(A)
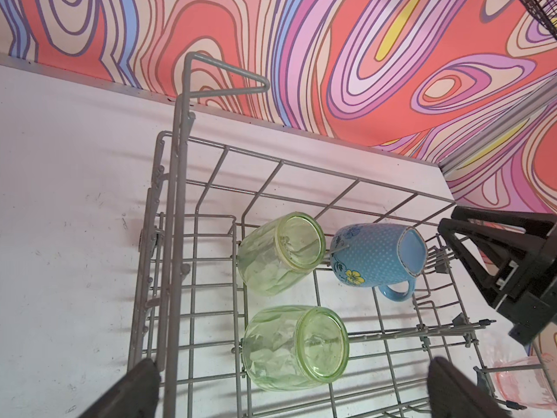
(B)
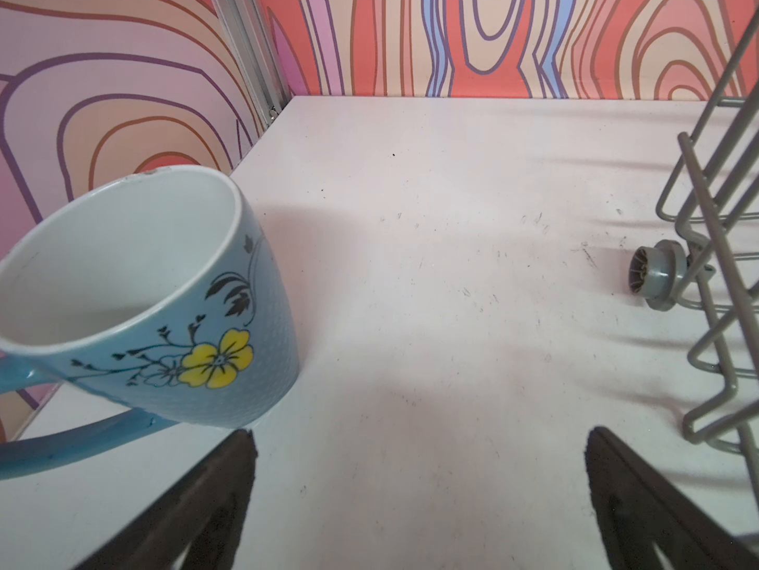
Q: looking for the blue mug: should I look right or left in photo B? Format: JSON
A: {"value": "left"}
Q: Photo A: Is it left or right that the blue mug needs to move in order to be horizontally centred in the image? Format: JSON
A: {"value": "left"}
